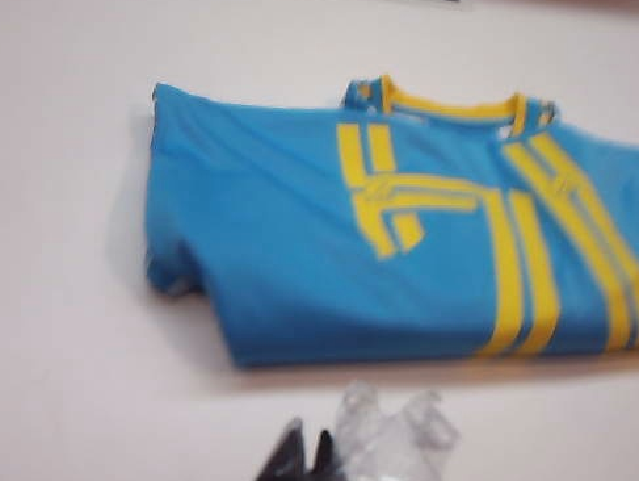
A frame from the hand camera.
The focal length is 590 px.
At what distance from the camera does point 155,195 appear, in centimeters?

The depth is 32.4 cm.

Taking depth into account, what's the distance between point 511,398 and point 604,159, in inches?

Around 8.9 in.

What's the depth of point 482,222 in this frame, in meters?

I'd estimate 0.376 m.

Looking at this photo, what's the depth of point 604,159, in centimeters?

I'd say 45.1 cm.

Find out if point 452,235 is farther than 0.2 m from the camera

yes

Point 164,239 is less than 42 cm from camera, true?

yes

